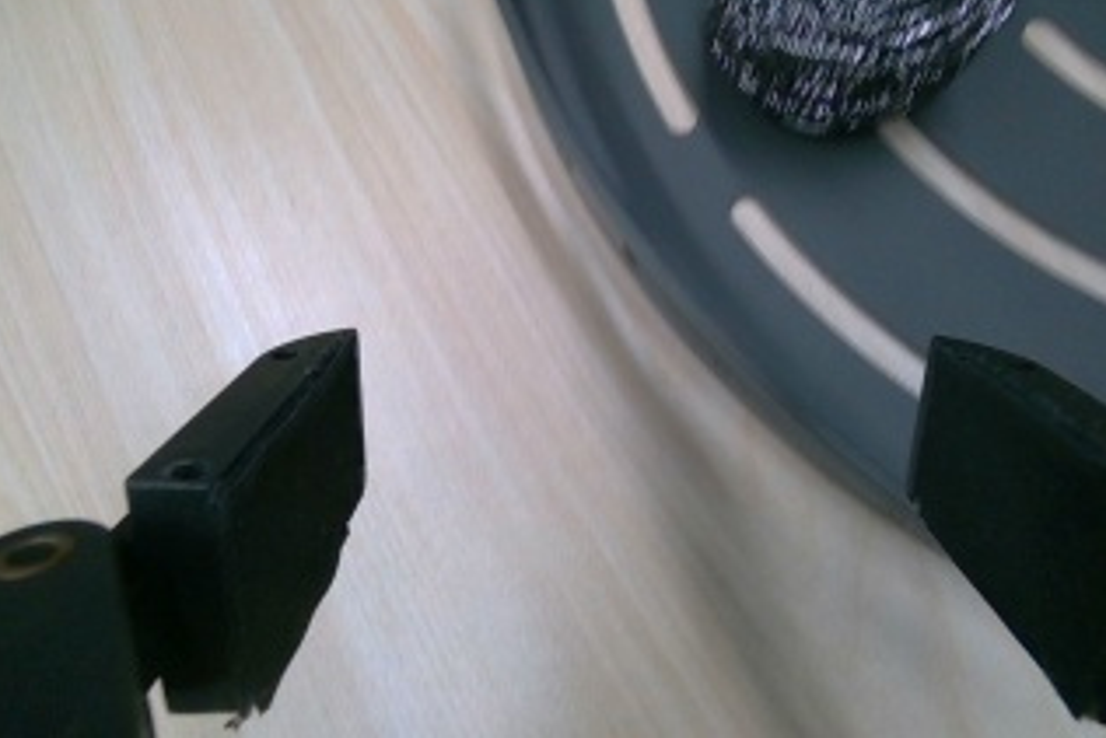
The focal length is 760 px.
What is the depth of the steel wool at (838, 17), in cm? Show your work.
Actual size ≈ 5.7 cm
Edges: (712, 17), (1006, 17)
Size in pixels = 1006 - 712 = 294 px
Distance from the camera = focal length · actual size / size in pixels = 760 · 5.7 / 294 = 14.7 cm
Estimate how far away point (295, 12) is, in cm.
20.0
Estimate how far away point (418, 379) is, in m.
0.18
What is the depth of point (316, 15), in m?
0.20
